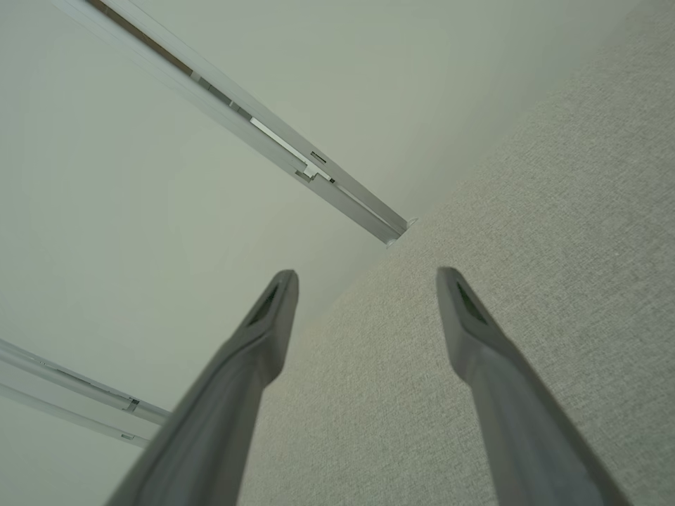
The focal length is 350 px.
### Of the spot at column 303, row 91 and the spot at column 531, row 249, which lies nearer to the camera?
the spot at column 531, row 249

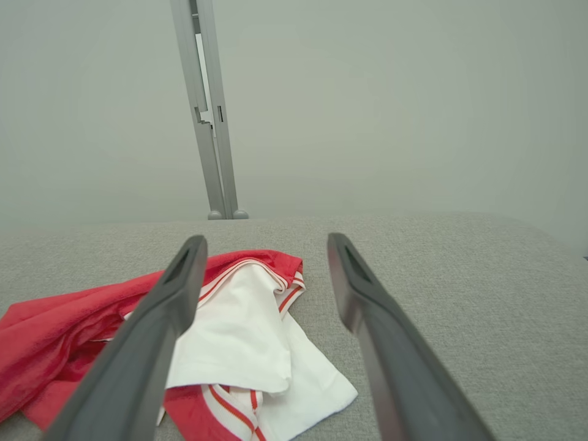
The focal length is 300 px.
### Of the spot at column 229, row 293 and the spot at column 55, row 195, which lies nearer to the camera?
the spot at column 229, row 293

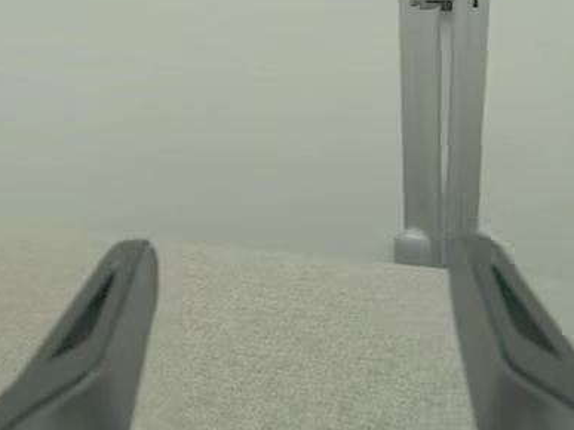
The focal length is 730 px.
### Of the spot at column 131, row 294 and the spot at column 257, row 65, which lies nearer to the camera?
the spot at column 131, row 294

